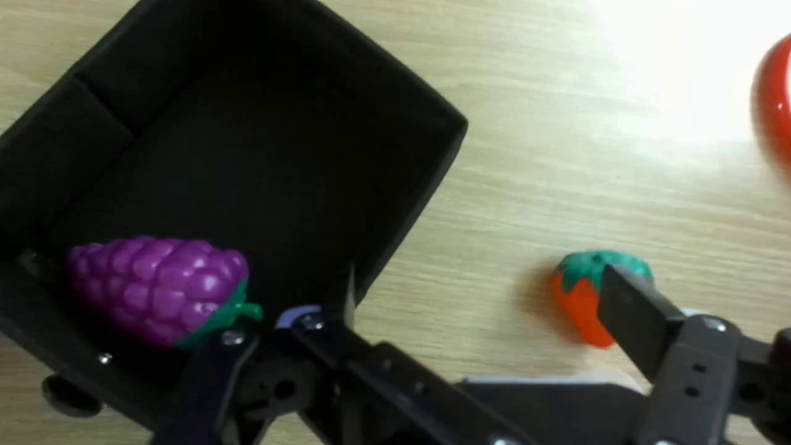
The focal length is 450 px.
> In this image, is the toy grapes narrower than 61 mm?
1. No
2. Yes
2
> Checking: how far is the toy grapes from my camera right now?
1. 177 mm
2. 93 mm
1
